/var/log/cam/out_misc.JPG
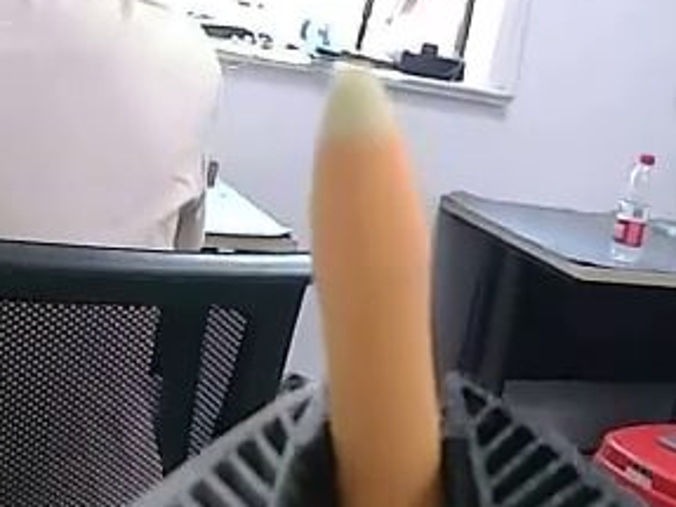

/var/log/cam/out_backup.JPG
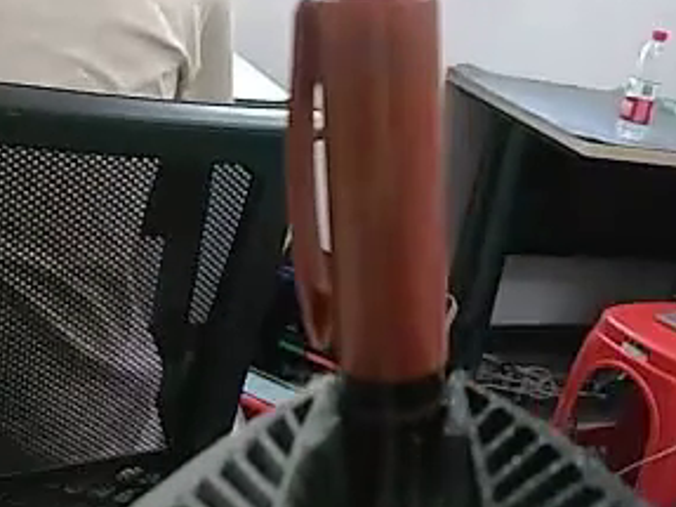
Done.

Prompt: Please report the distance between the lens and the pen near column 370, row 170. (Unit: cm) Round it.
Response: 11 centimeters

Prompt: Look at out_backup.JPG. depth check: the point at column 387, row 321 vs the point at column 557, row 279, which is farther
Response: the point at column 557, row 279

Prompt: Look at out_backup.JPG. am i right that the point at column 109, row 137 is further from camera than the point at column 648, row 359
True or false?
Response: false

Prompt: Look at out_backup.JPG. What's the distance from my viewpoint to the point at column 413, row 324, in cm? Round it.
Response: 12 centimeters

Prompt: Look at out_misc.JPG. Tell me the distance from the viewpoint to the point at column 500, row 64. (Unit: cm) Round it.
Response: 263 centimeters

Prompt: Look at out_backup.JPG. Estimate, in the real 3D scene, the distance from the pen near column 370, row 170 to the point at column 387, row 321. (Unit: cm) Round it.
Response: 2 centimeters

